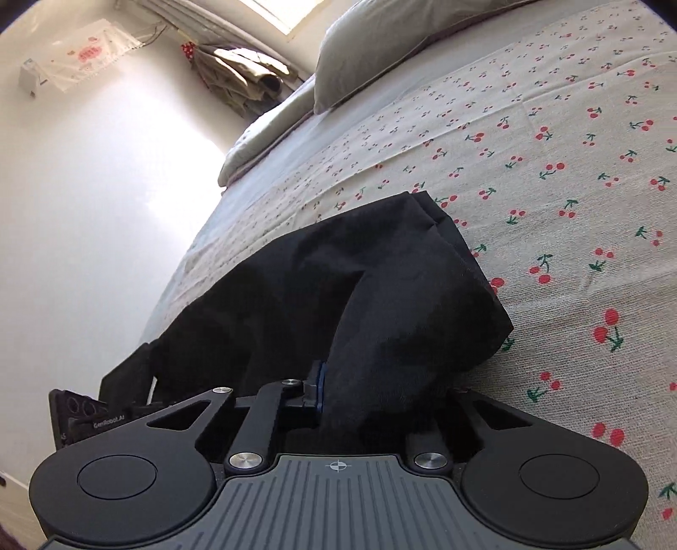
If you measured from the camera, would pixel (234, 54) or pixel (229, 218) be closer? Pixel (229, 218)
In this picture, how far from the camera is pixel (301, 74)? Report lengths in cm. About 203 centimetres
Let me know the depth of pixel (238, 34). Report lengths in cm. About 170 centimetres
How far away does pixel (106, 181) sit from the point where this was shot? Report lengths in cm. About 134 centimetres
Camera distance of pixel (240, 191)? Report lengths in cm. About 100 centimetres
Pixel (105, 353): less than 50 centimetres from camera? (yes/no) No
